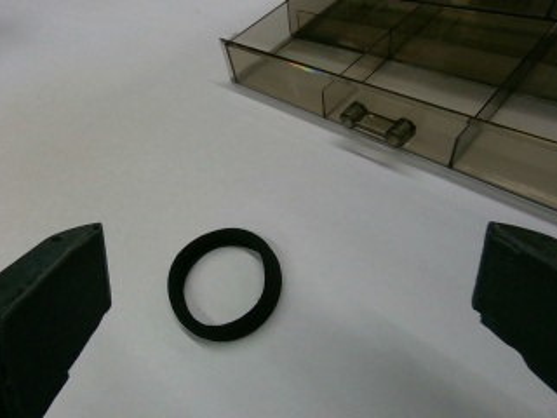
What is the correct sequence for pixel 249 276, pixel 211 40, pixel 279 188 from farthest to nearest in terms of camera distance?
pixel 211 40 > pixel 279 188 > pixel 249 276

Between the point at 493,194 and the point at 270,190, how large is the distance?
0.097 metres

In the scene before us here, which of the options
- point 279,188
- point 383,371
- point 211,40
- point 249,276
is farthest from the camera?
point 211,40

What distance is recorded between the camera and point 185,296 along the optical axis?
0.501ft

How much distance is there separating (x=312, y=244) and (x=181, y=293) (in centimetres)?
5.8

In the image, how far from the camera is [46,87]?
0.290 meters

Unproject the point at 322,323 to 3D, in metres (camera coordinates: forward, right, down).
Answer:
(0.139, 0.016, 0.041)

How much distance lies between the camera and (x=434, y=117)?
0.536 feet

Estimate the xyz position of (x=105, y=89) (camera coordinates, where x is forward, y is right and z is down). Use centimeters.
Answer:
(27.4, -12.9, -8.9)

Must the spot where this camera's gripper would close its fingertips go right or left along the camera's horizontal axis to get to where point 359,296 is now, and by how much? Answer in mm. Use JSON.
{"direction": "right", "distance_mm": 28}

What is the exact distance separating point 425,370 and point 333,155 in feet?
0.353

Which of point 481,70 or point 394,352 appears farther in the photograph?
point 481,70

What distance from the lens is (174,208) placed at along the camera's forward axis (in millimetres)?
186

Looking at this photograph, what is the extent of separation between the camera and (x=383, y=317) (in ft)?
0.451

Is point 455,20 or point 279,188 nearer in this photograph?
point 279,188

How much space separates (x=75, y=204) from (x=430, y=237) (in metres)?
0.175

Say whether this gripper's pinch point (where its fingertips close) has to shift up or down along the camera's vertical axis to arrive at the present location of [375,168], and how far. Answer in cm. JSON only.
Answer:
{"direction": "up", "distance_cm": 2.6}

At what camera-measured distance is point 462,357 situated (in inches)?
4.95

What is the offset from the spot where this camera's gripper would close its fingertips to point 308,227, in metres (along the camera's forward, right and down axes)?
(0.055, 0.011, 0.002)

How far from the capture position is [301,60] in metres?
0.258

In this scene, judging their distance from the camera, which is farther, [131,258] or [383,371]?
[131,258]

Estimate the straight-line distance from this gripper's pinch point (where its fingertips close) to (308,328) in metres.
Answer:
0.046

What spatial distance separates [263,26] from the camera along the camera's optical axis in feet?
0.807

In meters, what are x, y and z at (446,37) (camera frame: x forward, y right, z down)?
(0.221, 0.096, -0.098)

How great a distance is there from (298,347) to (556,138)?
0.153 meters

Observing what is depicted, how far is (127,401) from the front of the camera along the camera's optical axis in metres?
0.128

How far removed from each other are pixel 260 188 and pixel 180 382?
94 millimetres
